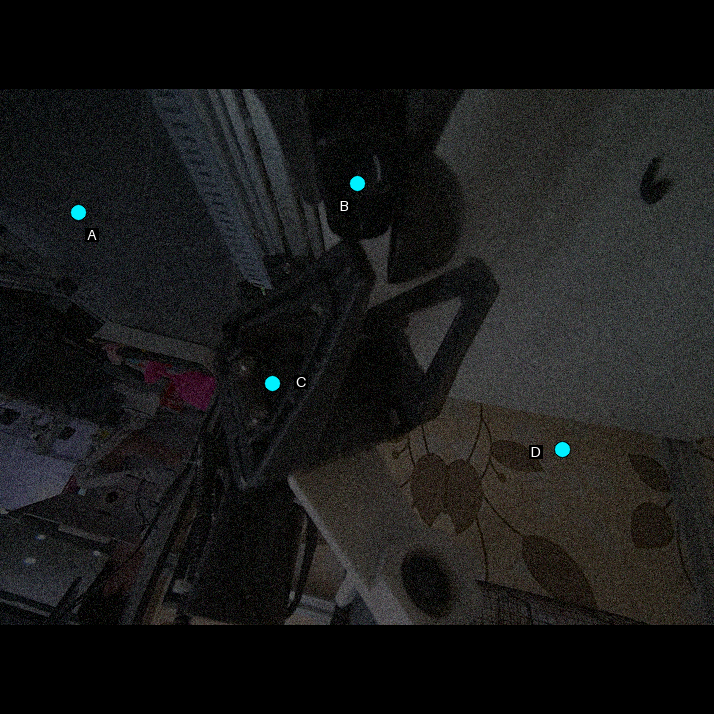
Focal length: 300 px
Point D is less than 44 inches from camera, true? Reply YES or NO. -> YES
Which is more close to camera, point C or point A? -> point C
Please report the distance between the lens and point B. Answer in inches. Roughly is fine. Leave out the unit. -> 3
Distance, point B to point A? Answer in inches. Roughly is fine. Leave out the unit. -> 20
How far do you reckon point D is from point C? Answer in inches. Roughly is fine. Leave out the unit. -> 30
